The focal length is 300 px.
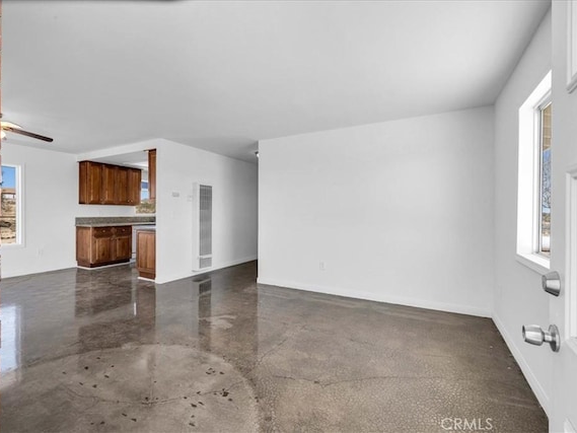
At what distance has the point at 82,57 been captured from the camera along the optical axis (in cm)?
234

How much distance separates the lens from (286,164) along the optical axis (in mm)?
4812

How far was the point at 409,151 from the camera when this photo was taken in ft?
12.7

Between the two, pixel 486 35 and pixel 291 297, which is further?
pixel 291 297

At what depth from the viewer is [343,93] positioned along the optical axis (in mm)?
3101

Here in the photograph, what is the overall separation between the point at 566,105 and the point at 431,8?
4.99 ft

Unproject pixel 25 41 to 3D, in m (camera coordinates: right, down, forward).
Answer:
(-1.88, -1.25, 2.11)

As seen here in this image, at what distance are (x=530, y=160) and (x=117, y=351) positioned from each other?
3.83 meters

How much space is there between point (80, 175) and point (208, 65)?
5.46 metres

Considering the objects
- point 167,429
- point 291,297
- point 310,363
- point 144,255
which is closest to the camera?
point 167,429

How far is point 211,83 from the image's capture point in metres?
2.83

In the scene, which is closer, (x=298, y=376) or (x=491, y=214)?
(x=298, y=376)

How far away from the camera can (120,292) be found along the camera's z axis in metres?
4.45

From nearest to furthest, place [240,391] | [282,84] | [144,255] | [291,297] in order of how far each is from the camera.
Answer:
[240,391] < [282,84] < [291,297] < [144,255]

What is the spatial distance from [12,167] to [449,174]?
7.30 meters

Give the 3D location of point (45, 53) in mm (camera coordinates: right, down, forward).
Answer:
(-1879, -1260, 2275)

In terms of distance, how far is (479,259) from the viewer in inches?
138

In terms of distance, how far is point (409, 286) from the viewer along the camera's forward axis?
153 inches

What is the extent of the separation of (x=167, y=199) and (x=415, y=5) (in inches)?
172

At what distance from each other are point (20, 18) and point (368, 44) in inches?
90.9

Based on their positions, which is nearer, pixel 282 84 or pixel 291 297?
pixel 282 84

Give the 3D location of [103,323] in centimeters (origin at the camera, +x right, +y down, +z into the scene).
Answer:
(-200, 116, 319)

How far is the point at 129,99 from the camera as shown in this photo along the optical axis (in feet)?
10.6
